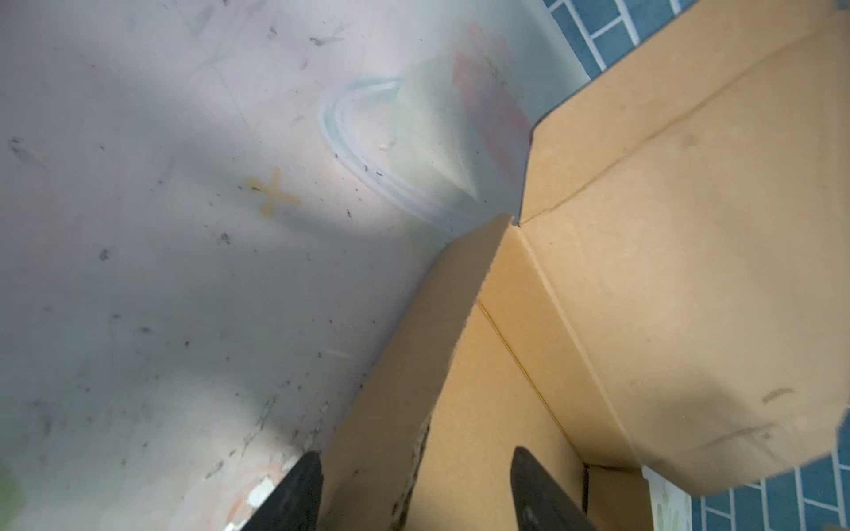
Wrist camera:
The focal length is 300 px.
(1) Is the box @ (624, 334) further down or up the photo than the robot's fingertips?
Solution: The box @ (624, 334) is further up in the photo.
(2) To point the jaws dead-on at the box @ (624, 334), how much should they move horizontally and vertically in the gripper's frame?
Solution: It's 14.0 centimeters right and 2.4 centimeters down in the gripper's frame.
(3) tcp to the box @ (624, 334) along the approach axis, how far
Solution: 9.9 centimeters from the fingertips.
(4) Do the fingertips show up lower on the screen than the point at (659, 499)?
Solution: No.
